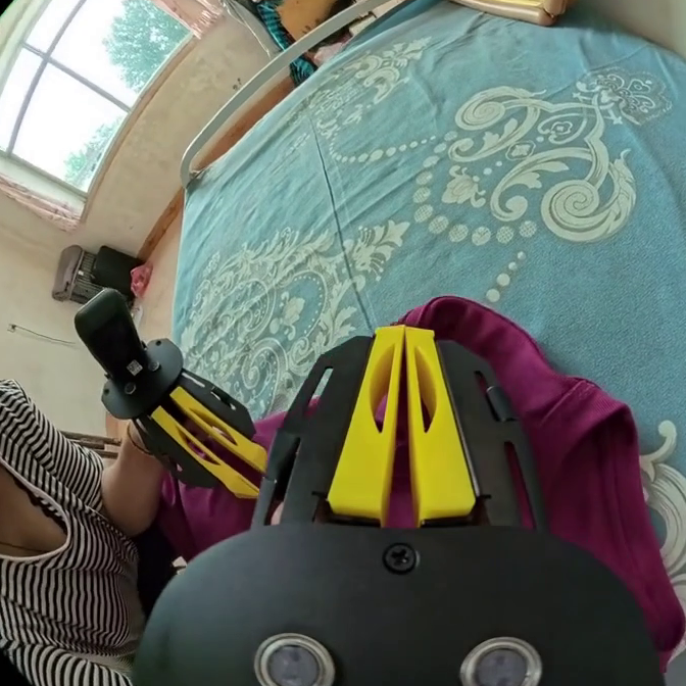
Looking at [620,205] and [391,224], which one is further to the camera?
[391,224]

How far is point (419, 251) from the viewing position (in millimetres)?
292

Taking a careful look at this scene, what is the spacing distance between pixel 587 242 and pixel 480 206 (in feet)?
0.39

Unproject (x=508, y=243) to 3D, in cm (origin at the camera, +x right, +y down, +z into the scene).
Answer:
(15.6, -9.7, 23.3)

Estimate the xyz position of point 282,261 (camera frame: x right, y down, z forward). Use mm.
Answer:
(-96, -123, 430)

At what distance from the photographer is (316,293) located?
0.37 metres

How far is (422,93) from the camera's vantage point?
0.35m

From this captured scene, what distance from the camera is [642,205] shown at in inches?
5.69

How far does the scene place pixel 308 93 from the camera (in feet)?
1.85

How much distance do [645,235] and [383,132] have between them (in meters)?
0.39

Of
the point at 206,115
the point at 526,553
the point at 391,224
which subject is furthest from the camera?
the point at 206,115

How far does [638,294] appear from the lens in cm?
14.7

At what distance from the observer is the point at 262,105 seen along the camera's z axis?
8.129ft

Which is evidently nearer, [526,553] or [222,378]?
[526,553]

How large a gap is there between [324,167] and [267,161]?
0.746ft

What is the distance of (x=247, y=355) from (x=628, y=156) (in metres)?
0.55

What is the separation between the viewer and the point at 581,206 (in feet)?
0.62

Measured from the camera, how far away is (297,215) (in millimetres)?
440

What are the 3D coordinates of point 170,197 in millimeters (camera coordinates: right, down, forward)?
(-2407, -1889, 3269)

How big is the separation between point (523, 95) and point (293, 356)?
471 mm

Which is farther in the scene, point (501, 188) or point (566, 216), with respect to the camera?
point (501, 188)

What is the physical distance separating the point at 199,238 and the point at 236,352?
0.41 metres

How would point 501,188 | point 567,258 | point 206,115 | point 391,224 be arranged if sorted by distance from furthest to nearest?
point 206,115
point 391,224
point 501,188
point 567,258
